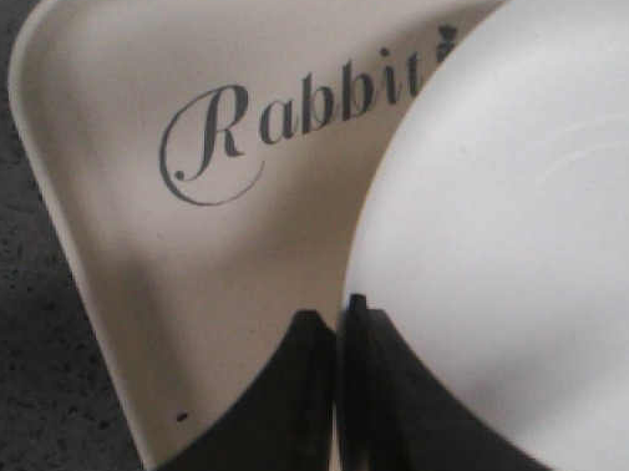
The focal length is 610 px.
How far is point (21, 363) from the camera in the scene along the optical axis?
0.161 meters

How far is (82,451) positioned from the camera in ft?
0.530

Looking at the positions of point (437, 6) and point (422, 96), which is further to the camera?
point (437, 6)

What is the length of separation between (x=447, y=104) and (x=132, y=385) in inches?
4.37

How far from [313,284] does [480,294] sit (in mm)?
47

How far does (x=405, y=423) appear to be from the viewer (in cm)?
7.8

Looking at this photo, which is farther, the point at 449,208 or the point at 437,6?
the point at 437,6

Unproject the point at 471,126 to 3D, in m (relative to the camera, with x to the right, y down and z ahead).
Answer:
(0.043, -0.030, 0.166)

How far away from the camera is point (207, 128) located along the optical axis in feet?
0.573

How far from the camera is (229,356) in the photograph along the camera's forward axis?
0.169m

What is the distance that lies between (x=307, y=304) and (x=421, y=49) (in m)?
0.086

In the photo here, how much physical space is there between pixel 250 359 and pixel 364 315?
0.061 metres

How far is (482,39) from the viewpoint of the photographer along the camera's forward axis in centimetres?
15.9

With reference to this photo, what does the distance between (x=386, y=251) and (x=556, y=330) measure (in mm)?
60

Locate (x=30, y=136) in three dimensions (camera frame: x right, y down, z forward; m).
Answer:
(-0.072, -0.025, 0.158)

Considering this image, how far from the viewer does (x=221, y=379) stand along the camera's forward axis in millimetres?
168

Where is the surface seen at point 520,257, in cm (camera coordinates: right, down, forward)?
(5.9, 0.6, 17.5)

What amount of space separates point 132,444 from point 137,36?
0.111 m

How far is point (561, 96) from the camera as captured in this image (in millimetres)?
174

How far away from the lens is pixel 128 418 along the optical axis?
6.35 inches
